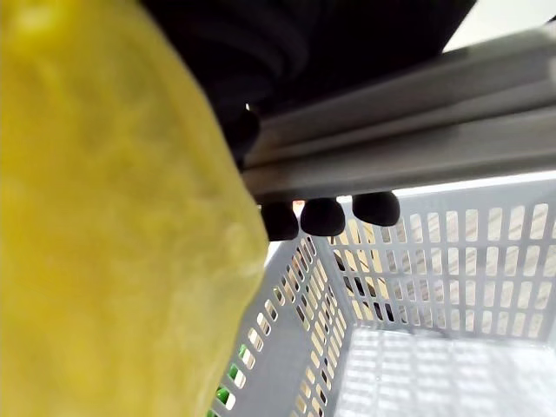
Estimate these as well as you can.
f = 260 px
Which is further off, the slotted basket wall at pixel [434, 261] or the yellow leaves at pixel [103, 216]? The slotted basket wall
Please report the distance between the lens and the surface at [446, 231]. About 0.220 m
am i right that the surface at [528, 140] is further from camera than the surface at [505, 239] Nope
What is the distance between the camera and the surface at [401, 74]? About 0.063 m
